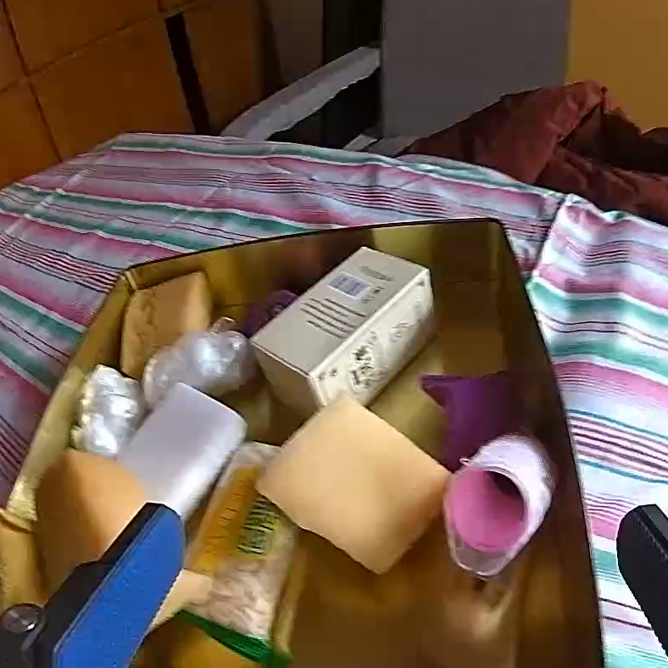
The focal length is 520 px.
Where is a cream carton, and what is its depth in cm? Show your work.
Position in the image: (347, 325)
Edges: (313, 284), (390, 380)
Size in the image = √((390 − 313)² + (380 − 284)²) = 123 px
Physical size ≈ 6.9 cm
Distance = focal length × physical size / size in the image = 520 × 6.9 / 123 = 29.2 cm
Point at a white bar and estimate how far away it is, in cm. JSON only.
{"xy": [186, 444], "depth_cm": 24.4}
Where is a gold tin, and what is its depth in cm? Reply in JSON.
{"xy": [559, 440], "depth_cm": 21.6}
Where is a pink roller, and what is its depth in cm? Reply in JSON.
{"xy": [500, 508], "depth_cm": 18.1}
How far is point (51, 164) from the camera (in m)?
0.819
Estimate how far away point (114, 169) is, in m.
0.625
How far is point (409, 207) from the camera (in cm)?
43.7
